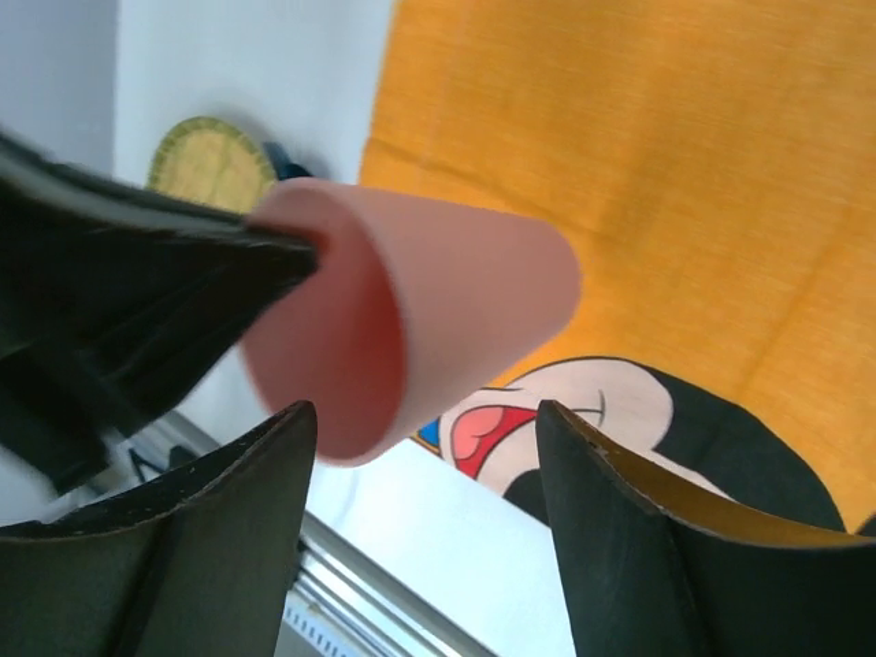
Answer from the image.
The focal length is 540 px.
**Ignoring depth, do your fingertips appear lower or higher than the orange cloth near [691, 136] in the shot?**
The fingertips are lower in the shot.

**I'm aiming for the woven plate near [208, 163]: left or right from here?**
I'm going with left.

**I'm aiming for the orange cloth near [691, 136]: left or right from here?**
I'm going with right.

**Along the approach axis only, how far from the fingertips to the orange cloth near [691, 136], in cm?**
Close to 17.2 cm.

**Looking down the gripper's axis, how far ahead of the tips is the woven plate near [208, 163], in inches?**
About 12.5 in, forward only.

